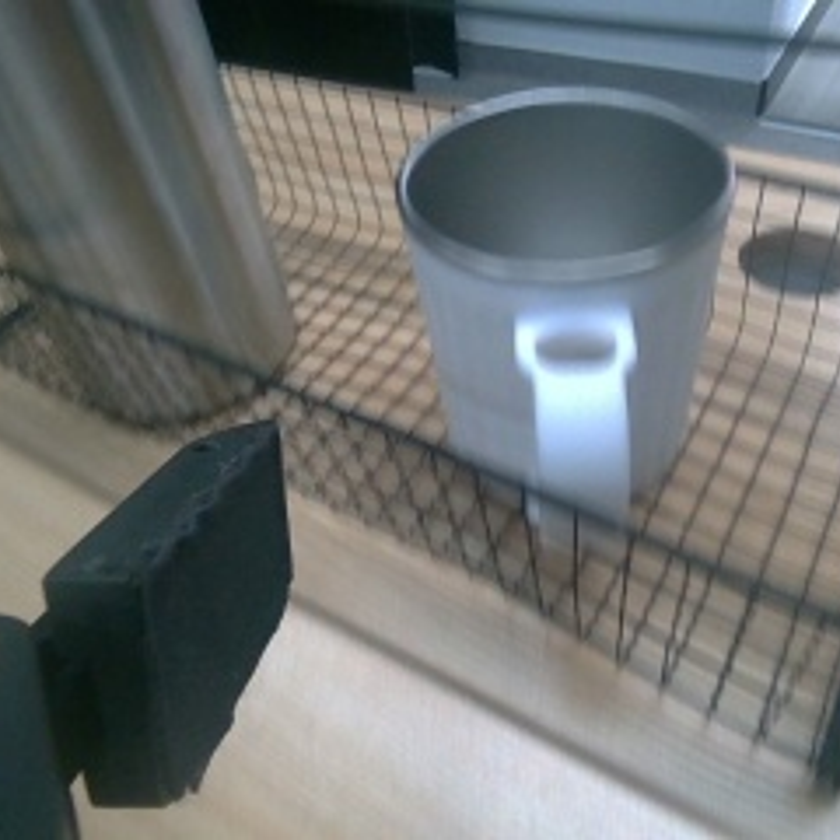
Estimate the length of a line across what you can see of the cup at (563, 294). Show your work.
True size ≈ 7.6 cm
Edges: (413, 266), (706, 321)
Size in pixels = √((706 − 413)² + (321 − 266)²) = 298 px
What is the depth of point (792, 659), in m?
0.21
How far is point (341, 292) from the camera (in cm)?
33.7
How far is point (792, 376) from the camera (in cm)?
28.1
